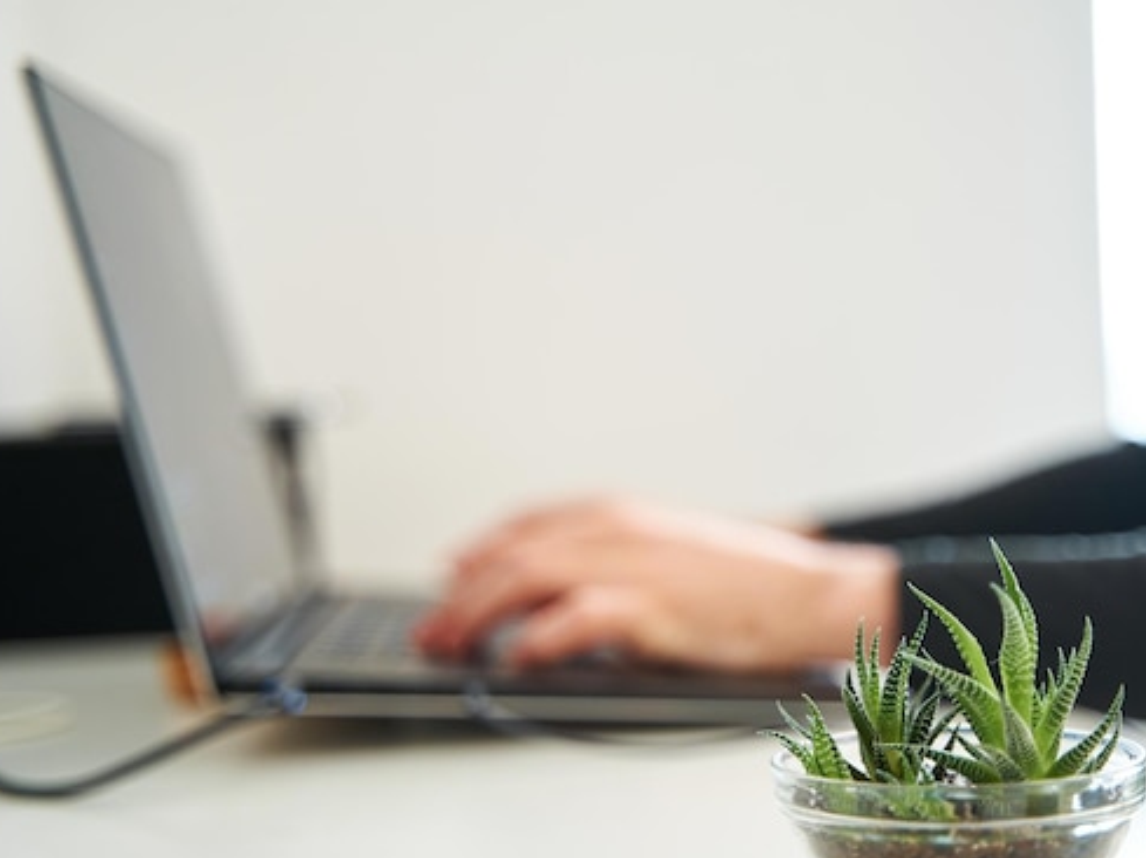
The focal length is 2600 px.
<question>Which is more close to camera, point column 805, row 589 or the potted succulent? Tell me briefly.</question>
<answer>The potted succulent is closer.</answer>
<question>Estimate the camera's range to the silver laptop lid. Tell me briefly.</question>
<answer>Its depth is about 105 centimetres.</answer>
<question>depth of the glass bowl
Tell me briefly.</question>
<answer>The glass bowl sits about 67 centimetres away.</answer>
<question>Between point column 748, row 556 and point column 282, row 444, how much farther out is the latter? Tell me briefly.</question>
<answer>Approximately 45 centimetres.</answer>
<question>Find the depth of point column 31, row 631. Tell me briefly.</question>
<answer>The camera is 128 centimetres from point column 31, row 631.</answer>
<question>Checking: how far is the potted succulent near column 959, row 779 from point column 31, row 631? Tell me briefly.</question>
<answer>About 71 centimetres.</answer>
